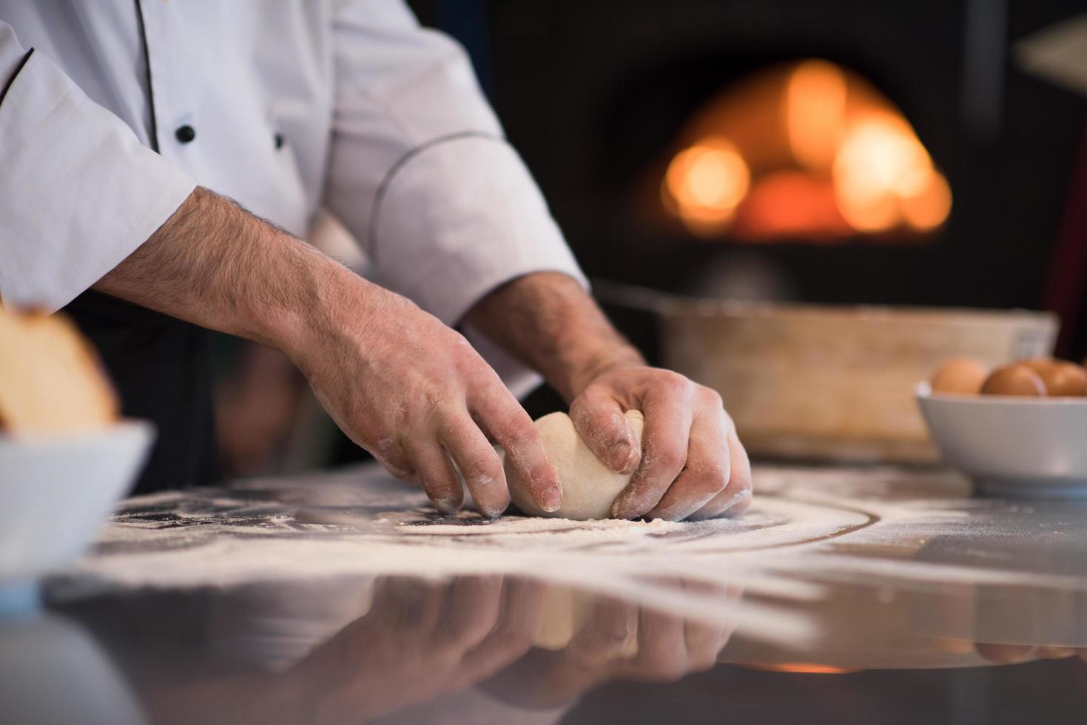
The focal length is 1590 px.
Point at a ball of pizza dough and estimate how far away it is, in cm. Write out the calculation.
Location: (573, 472)
Edge pixels: (513, 501), (640, 438)
Size in pixels = sqrt((640 - 513)^2 + (501 - 438)^2) = 142 px
True size: about 9.8 cm
Distance = focal length * true size / size in pixels = 1590 * 9.8 / 142 = 109.7 cm
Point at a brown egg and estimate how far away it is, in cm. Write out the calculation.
Location: (1013, 382)
Edge pixels: (985, 382), (1045, 385)
Size in pixels = sqrt((1045 - 985)^2 + (385 - 382)^2) = 60 px
True size: about 4.7 cm
Distance = focal length * true size / size in pixels = 1590 * 4.7 / 60 = 124.5 cm
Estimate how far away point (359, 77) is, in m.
1.46
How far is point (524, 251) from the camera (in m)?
1.35
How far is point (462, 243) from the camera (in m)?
1.38
